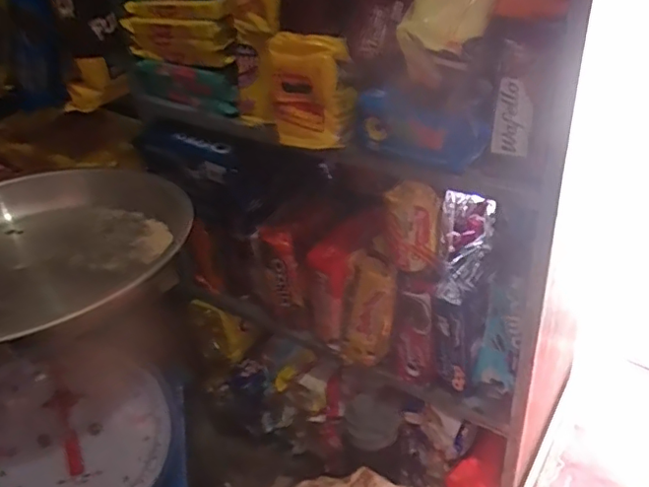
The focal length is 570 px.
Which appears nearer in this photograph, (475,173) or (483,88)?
(483,88)

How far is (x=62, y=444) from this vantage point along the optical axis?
63.4 centimetres

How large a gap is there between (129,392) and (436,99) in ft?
1.503

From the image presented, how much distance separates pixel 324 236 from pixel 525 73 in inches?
14.51

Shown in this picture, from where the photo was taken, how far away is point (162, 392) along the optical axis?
2.161ft

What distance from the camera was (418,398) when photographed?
2.415ft

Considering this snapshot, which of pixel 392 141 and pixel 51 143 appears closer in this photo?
pixel 392 141

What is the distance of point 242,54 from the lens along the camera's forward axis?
640mm

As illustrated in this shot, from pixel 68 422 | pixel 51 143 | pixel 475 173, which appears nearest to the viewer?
pixel 475 173

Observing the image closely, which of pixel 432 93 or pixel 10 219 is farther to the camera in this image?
pixel 10 219

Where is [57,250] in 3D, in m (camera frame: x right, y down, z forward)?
(-0.299, 0.008, 0.664)

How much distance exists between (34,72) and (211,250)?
1.092ft

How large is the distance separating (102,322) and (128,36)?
17.30 inches

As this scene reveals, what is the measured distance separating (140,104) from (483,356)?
57.8 centimetres

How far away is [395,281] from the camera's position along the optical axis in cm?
66.3

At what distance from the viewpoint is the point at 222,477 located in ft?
3.382

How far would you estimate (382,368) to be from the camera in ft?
2.454

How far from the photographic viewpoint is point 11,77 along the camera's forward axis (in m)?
0.783

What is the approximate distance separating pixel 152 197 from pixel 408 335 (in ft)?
1.159

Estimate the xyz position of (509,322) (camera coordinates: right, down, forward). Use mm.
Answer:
(206, 88, 626)

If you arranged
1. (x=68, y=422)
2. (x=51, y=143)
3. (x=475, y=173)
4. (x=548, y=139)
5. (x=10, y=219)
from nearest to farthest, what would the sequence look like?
(x=548, y=139) < (x=475, y=173) < (x=68, y=422) < (x=10, y=219) < (x=51, y=143)

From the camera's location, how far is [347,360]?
0.771 metres

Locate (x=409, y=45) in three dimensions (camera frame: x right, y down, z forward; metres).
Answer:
(0.064, -0.149, 0.430)
